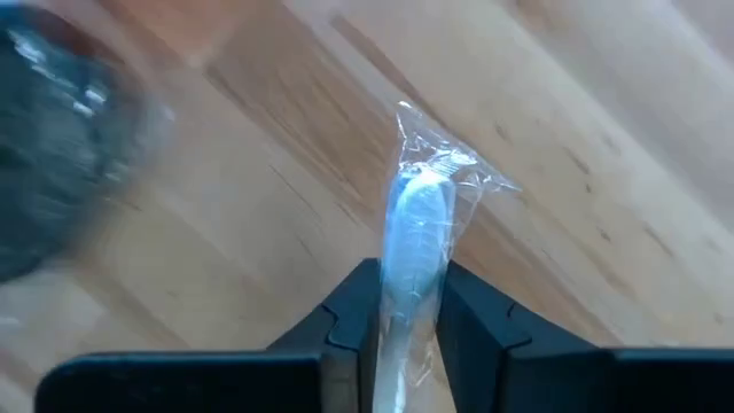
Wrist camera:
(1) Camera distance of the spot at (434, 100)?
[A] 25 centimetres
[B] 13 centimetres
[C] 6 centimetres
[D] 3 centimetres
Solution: [B] 13 centimetres
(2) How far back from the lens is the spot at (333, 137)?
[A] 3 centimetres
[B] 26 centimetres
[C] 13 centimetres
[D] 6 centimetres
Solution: [C] 13 centimetres
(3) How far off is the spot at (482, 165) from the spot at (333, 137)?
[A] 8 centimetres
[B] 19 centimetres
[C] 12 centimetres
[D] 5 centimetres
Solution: [D] 5 centimetres
